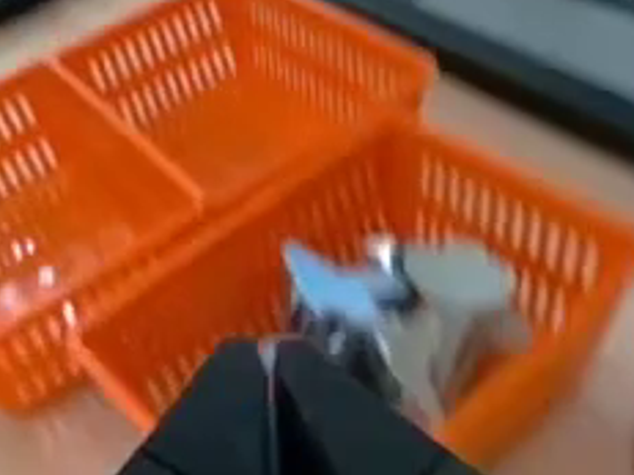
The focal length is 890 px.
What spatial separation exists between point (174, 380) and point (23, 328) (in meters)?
0.057

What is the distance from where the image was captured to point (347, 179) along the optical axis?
33.9cm

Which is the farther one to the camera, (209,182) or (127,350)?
(209,182)

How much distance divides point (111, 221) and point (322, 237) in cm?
11.6

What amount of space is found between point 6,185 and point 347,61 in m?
0.173

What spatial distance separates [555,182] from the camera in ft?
1.271

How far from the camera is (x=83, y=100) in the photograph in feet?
1.254

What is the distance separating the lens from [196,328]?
0.314m

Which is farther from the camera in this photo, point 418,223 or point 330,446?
point 418,223

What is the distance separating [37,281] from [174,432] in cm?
32.4

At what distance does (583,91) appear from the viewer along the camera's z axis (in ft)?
1.321

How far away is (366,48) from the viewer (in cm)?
39.0

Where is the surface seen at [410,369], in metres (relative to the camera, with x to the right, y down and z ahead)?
(0.028, 0.042, 0.292)

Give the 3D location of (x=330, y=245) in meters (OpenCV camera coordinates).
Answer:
(0.004, 0.003, 0.345)

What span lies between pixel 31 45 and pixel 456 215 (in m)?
0.327

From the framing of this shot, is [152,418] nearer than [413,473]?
No

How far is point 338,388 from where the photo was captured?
91 millimetres

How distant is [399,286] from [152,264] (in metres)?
0.086

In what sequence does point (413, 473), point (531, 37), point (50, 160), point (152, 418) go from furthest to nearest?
point (531, 37)
point (50, 160)
point (152, 418)
point (413, 473)

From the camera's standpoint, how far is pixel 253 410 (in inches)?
3.31

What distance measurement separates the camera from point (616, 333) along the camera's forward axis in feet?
1.080

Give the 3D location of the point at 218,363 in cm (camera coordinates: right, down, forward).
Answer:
(-1.1, 1.4, 9.6)

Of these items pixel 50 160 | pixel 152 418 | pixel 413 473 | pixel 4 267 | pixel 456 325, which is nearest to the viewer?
pixel 413 473
